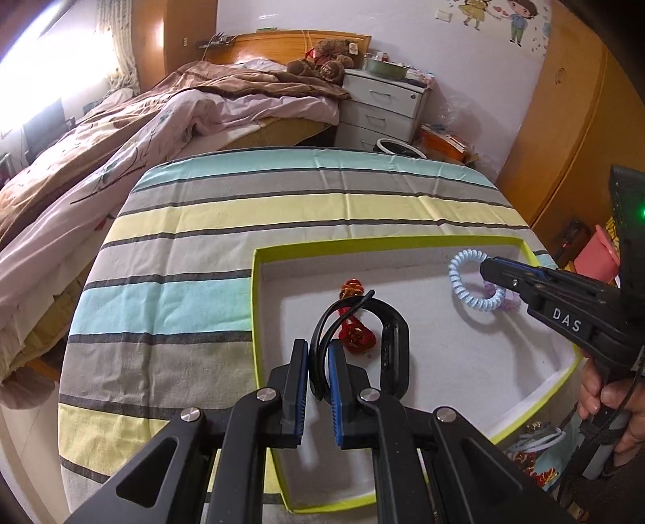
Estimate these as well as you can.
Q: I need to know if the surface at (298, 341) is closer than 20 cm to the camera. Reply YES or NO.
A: YES
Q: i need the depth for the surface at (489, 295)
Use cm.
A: 19.3 cm
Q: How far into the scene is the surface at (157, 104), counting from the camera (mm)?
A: 798 mm
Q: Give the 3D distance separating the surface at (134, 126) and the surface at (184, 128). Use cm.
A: 29.6 cm
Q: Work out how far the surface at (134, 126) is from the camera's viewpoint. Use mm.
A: 531 mm
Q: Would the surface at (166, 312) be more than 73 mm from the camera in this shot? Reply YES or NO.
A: YES
